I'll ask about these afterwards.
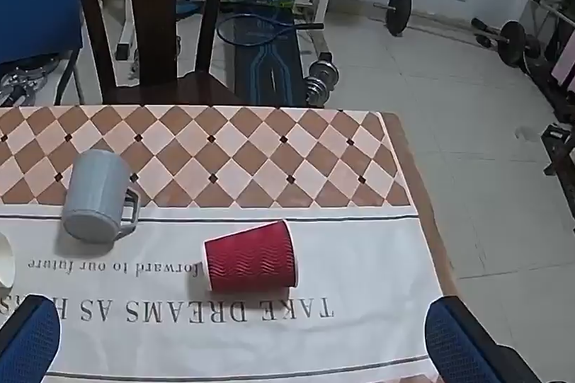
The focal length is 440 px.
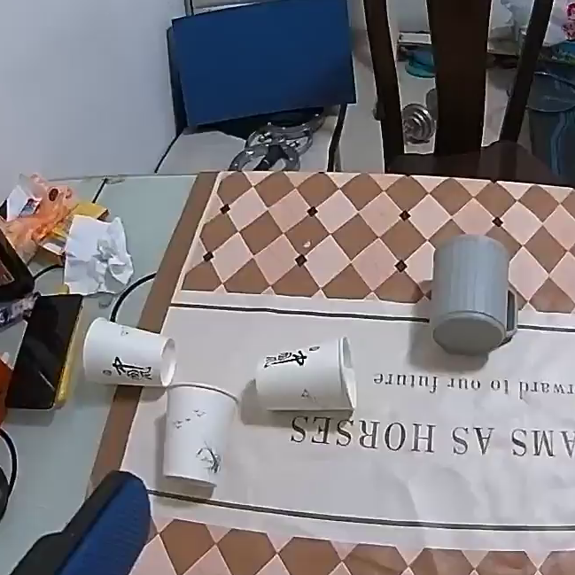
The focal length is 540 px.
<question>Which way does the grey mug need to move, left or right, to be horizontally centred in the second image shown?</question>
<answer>Left</answer>
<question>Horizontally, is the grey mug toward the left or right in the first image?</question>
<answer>Left</answer>
